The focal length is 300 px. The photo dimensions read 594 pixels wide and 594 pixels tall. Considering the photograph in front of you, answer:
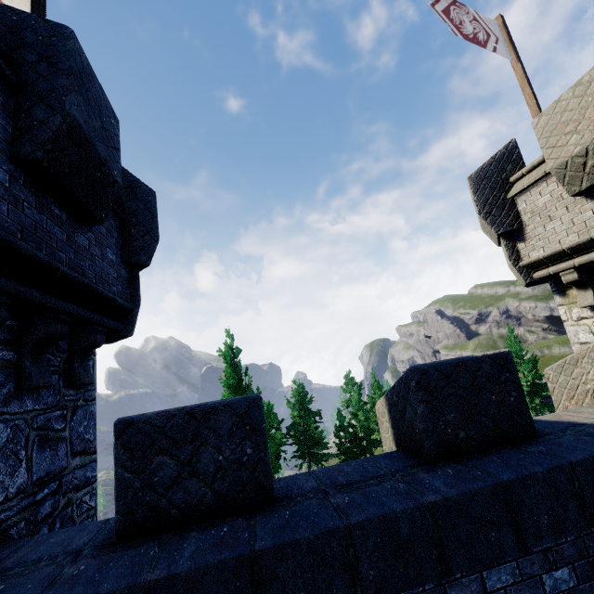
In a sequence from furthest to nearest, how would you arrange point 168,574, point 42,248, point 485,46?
point 485,46 → point 42,248 → point 168,574

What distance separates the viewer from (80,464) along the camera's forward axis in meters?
4.29

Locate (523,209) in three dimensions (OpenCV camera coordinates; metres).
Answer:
(5.45, -2.11, 7.14)

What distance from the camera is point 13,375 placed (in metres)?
3.26

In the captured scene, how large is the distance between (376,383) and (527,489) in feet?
136

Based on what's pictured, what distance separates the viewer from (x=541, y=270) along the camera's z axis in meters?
7.02

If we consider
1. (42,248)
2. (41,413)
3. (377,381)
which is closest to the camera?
(42,248)

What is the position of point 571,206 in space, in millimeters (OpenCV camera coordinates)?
(5678, -1873, 6148)

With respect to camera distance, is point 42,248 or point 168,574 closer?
point 168,574

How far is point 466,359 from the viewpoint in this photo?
3.40m

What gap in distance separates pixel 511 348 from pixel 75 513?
1705 inches

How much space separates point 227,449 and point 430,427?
209cm

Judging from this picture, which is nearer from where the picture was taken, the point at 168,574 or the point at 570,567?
the point at 168,574

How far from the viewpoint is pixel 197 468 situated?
2711mm

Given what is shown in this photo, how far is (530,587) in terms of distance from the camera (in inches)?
91.7

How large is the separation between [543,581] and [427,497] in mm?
1096

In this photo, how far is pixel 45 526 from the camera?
346 cm

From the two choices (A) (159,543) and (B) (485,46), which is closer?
(A) (159,543)

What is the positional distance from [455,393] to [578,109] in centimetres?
597

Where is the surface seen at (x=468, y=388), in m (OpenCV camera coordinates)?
(1.91, 1.02, 3.32)

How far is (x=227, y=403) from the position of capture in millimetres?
2887

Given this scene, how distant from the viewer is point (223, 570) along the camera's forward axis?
2.04 meters

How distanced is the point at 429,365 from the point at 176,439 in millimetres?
2714
